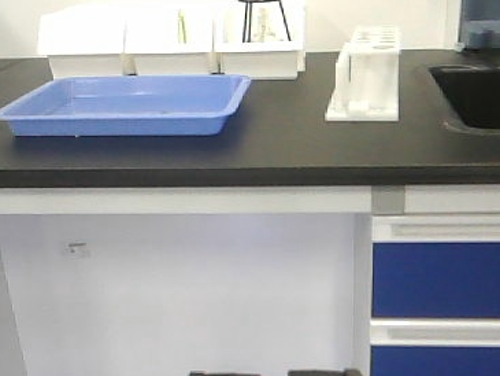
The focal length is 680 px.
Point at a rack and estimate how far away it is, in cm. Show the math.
Pixel: (366, 74)
Edges: (336, 74), (397, 74)
Apparent span = 397 - 336 = 61 px
Real span: about 9.1 cm
Distance from the camera = focal length * real span / apparent span = 680 * 9.1 / 61 = 101.4 cm
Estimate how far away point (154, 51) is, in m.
1.19
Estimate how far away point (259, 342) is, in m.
1.33
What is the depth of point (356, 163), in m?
0.78
